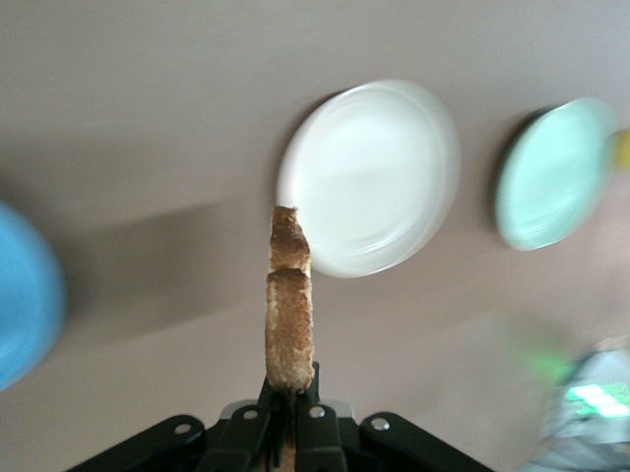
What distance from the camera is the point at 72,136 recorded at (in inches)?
11.31

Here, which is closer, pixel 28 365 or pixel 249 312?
pixel 28 365

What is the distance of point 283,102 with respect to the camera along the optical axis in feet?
1.144

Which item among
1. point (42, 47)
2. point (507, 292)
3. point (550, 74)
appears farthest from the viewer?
point (507, 292)

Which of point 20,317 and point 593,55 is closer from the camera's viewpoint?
point 20,317

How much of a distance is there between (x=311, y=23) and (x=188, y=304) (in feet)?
0.938

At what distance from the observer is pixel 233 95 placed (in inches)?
12.92

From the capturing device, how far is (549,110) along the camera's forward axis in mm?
503

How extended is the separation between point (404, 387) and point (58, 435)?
1.417 ft

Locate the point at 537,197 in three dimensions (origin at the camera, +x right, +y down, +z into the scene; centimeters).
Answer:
(31.7, -6.2, 54.7)

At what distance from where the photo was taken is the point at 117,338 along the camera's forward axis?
355mm

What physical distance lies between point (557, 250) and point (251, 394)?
531 mm

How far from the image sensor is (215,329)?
0.397m

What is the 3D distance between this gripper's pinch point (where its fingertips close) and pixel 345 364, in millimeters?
352

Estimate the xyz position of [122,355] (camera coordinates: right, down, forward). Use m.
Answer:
(-0.187, 0.111, 0.363)

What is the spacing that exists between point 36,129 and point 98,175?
0.050 metres

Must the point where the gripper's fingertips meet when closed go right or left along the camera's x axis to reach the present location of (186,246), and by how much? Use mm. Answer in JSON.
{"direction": "left", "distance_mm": 112}

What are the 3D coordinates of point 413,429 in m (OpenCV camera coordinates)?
(0.027, 0.054, 0.108)

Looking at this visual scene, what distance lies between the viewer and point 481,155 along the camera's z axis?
47.7 centimetres

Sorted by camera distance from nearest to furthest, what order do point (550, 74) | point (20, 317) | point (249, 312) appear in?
point (20, 317)
point (249, 312)
point (550, 74)

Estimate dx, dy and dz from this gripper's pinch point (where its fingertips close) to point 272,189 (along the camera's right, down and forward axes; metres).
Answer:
(-0.034, -0.112, 0.208)

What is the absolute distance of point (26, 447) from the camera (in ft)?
1.156

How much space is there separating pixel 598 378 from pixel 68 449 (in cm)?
94.5

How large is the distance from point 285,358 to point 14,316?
0.942 ft

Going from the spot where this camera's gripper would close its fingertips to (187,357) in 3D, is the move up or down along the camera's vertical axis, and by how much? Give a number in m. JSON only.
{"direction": "down", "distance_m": 0.060}

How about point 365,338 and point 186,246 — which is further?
point 365,338

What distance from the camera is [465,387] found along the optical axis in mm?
643
